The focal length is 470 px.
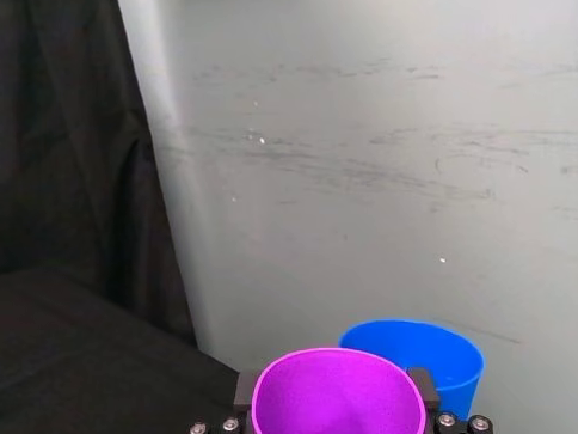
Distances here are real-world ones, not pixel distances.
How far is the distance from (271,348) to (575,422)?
0.533m

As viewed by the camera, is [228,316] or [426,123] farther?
[228,316]

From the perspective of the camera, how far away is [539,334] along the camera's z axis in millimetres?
561

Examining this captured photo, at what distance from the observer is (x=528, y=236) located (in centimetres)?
53.8

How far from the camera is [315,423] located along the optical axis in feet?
0.540

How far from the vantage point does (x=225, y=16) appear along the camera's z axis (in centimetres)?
75.8

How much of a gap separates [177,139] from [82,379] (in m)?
0.544

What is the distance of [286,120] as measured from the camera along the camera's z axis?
2.410ft

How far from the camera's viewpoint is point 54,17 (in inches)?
29.67

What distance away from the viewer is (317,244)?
0.765 m

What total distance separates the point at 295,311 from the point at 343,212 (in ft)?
0.769

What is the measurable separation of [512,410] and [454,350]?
0.424 m

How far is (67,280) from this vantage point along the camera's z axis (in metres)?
0.743

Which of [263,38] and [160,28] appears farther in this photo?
[160,28]

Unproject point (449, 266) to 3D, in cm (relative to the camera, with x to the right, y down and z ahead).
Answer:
(21.3, 6.5, 61.7)

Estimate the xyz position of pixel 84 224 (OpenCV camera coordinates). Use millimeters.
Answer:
(-358, 13, 827)

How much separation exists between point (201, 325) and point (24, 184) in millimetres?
492

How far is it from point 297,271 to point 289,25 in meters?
0.391

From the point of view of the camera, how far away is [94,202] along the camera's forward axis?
835 mm

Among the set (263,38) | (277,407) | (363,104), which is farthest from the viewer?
(263,38)

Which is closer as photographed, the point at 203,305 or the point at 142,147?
the point at 142,147

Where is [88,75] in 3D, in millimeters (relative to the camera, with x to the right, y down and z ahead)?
(-336, -237, 802)

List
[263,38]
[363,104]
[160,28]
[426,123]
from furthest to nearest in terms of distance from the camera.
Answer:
[160,28]
[263,38]
[363,104]
[426,123]
